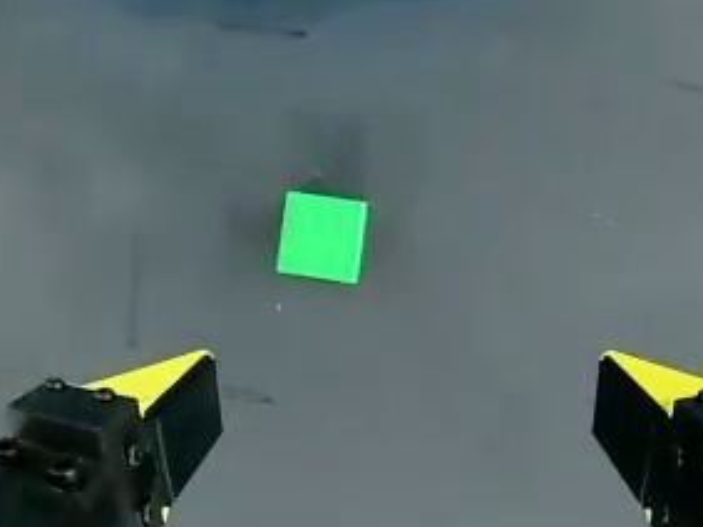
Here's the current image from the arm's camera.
Using depth, how far is the spot at (550, 282) from the spot at (329, 123)? Roughly is fine.
Answer: 11 centimeters
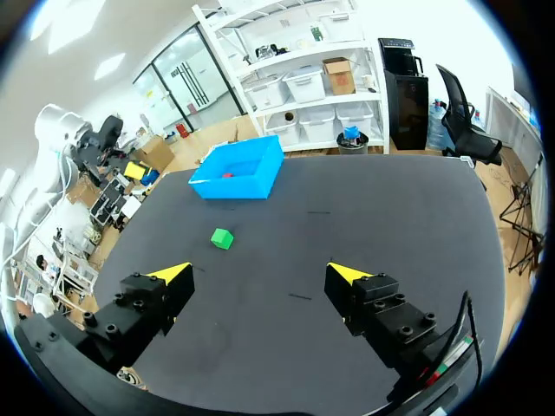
Using depth, how far is the spot at (222, 123) from the spot at (284, 326)? Roughly is fine.
Answer: 372 centimeters
